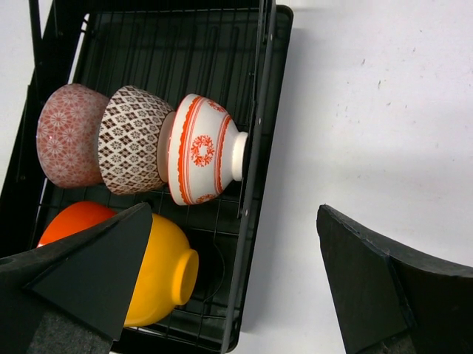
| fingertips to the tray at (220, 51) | 30.2 cm. |
